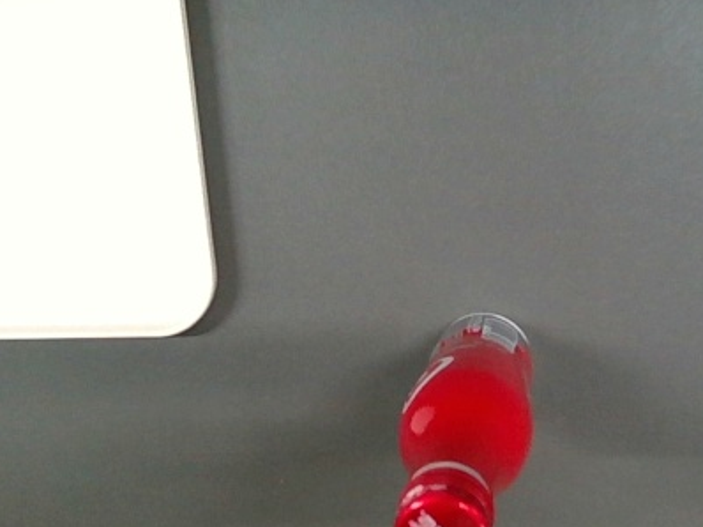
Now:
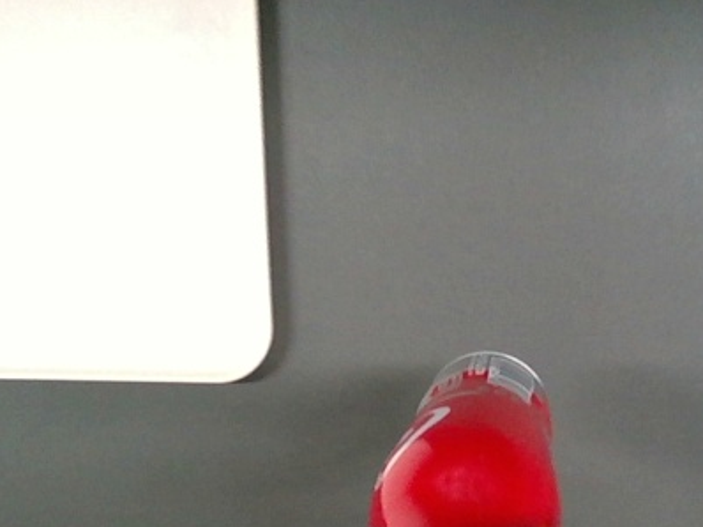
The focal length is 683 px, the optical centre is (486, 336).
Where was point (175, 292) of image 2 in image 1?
[103, 235]
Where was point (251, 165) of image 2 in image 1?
[179, 82]
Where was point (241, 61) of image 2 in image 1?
out of view
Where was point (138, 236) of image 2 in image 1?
[56, 171]
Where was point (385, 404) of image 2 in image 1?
[348, 354]
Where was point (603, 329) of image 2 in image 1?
[591, 261]
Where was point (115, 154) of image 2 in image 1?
[21, 75]
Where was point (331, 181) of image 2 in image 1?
[272, 98]
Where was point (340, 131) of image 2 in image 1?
[278, 38]
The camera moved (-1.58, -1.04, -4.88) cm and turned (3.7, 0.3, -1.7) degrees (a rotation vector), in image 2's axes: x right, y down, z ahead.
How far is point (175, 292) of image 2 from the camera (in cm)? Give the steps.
Same point in image 1: (103, 235)
Lens distortion: small
Without the rotation = (103, 235) rotated by (-3.7, -0.3, 1.7) degrees = (104, 268)
Disparity in x = 104 - 175 = -71 px
Pixels from centre = 104 - 486 = -382 px
Depth = (focal length * move right - pixels from centre * move ahead) / disparity = (683 * (-1.58) - (-382) * (-4.88)) / (-71) = (-1079.14 - 1864.16) / (-71) = -2943.3 / (-71) = 41.5 cm
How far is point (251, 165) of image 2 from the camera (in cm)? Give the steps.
Same point in image 1: (179, 82)
Lens distortion: small
Without the rotation = (179, 82) rotated by (-3.7, -0.3, 1.7) degrees = (188, 122)
Disparity in x = 188 - 251 = -63 px
Pixels from centre = 188 - 486 = -298 px
Depth = (focal length * move right - pixels from centre * move ahead) / disparity = (683 * (-1.58) - (-298) * (-4.88)) / (-63) = (-1079.14 - 1454.24) / (-63) = -2533.38 / (-63) = 40.2 cm
